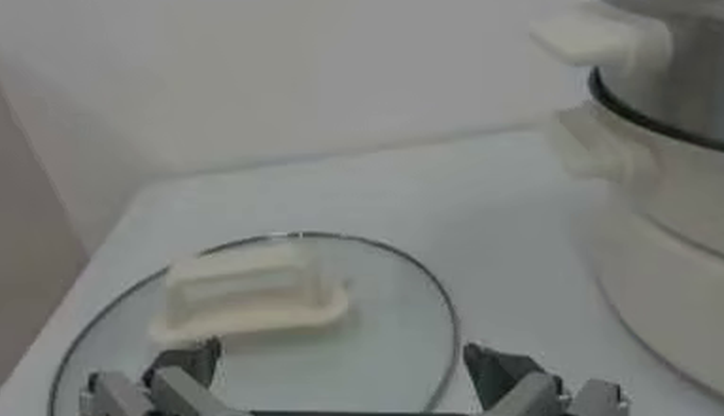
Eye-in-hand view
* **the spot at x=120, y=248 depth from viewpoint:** 59.3 cm
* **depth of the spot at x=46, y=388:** 41.8 cm
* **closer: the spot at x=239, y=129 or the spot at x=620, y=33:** the spot at x=620, y=33
